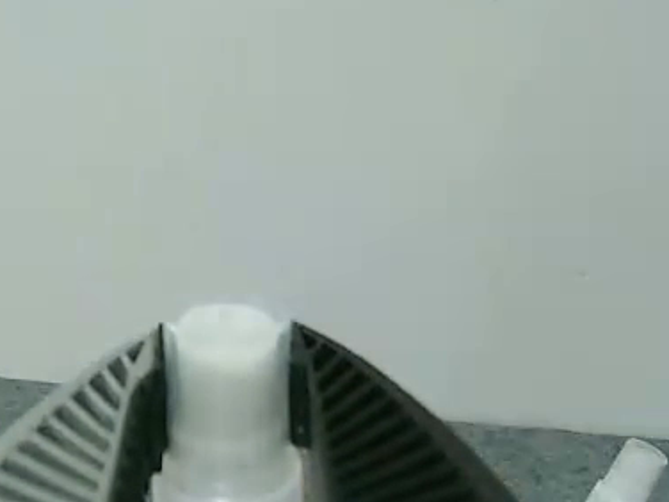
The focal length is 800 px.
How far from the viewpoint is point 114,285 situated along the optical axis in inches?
19.28

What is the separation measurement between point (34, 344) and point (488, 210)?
0.296 m

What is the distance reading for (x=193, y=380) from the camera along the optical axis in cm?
12.3

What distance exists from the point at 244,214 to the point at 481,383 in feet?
0.680

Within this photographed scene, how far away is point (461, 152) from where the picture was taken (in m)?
0.482

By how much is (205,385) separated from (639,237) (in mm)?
455

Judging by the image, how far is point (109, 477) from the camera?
9.2 centimetres

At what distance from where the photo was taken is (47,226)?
466mm

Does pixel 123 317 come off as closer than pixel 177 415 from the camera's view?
No

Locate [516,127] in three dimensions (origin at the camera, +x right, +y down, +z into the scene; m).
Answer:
(0.107, -0.073, 0.479)

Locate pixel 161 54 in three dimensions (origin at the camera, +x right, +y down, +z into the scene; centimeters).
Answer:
(-9.5, -10.8, 42.9)

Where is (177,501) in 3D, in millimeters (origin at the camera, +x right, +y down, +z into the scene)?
(-25, 40, 130)

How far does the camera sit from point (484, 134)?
479 mm

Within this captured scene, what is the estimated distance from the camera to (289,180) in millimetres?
474

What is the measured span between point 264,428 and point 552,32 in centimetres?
38.4

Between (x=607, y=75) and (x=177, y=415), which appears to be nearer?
(x=177, y=415)

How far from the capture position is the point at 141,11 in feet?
1.367

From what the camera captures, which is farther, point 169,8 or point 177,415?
point 169,8

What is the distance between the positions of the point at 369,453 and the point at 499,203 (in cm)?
41.7

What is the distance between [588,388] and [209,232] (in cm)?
28.7

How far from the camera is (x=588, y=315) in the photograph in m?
0.546
